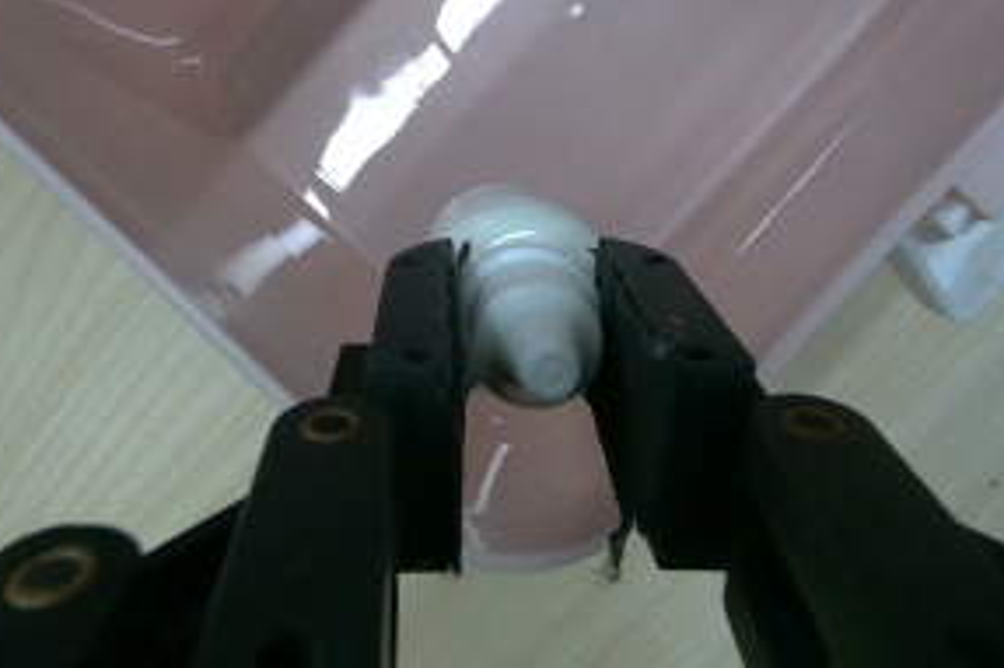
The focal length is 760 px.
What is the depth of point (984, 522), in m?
0.235
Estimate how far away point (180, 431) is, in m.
0.252
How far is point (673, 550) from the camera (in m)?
0.077
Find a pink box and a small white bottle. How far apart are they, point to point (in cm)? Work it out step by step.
Pink box: at (704, 54), depth ≈ 23.7 cm
Small white bottle: at (526, 306), depth ≈ 9.3 cm
Gap in the image plane ≈ 9.6 cm
Depth gap = 23.7 - 9.3 = 14.4 cm
Distance = sqrt(gap in the image plane^2 + depth gap^2) = sqrt(9.6^2 + 14.4^2) = 17.3 cm
